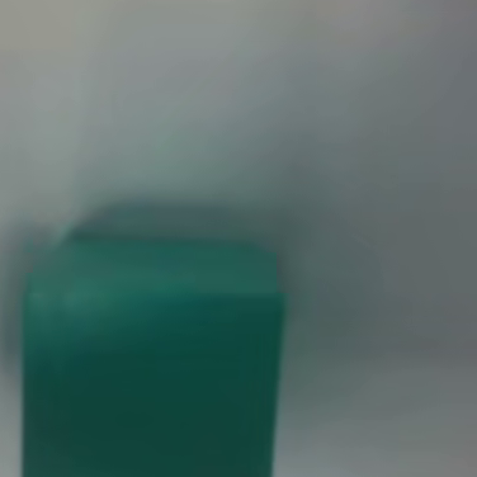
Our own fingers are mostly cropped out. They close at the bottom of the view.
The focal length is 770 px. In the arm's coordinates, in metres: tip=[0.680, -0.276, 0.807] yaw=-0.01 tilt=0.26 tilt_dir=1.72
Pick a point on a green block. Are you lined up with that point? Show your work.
Green block: pixel (152, 335)
Where the gripper would land: (173, 455)
Error right in the picture ≈ -0.003 m
Error up in the picture ≈ 0.020 m
Picture right, in the arm's axes = (cos(yaw), sin(yaw)) = (cos(-0.01), sin(-0.01)) = (1.000, -0.010)
Picture up, in the arm's axes = (-sin(yaw), cos(yaw)) = (0.010, 1.000)
Move = error right × picture right + error up × picture up = -0.003 × (1.000, -0.010) + 0.020 × (0.010, 1.000) = (-0.003, 0.020) m
New position = tip + move = (0.680, -0.276) + (-0.003, 0.020) = (0.677, -0.256) m
Length of the move = √((-0.003)² + 0.020²) = 0.02022 m
Lined up (within 0.02 m)? 0.02022 ≥ 0.02, so no
